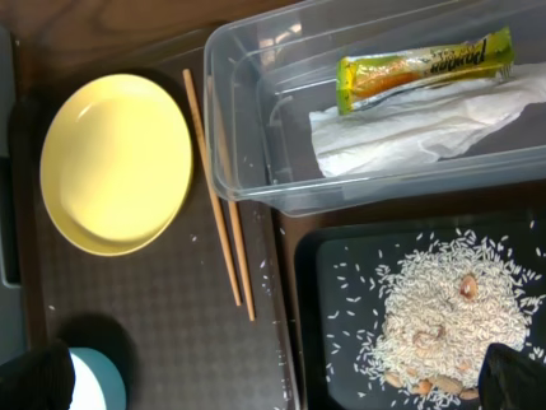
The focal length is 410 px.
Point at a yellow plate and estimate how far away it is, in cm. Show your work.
Location: (117, 154)
Opposite edges: (116, 75), (116, 255)
Size in pixels = 255 - 75 = 180 px
True size ≈ 18.5 cm
Distance from the camera = focal length · true size / size in pixels = 410 · 18.5 / 180 = 42.1 cm
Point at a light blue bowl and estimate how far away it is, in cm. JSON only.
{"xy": [106, 409], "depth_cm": 37.3}
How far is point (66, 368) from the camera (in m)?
0.094
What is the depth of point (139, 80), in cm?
41.4
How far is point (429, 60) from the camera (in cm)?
32.1
